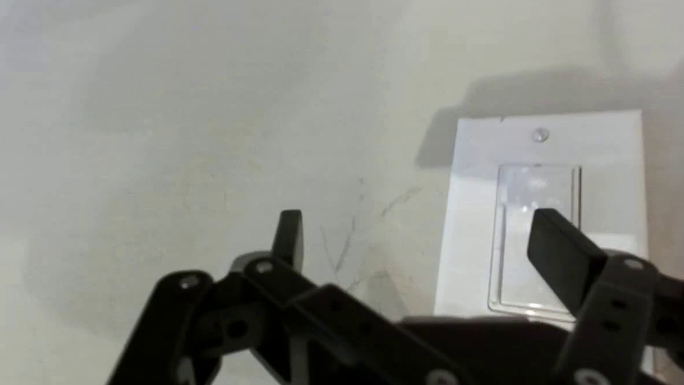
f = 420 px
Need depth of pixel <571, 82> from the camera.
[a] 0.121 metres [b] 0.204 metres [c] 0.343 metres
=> [b] 0.204 metres
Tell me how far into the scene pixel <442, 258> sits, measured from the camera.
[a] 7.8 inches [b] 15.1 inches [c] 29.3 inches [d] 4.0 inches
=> [a] 7.8 inches
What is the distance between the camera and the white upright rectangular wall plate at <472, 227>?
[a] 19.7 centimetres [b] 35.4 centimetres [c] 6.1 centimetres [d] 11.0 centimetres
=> [a] 19.7 centimetres
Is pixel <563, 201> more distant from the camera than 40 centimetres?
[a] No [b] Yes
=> [a] No
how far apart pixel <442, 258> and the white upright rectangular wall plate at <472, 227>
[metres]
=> 0.020 metres
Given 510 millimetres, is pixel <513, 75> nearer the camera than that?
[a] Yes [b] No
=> [a] Yes
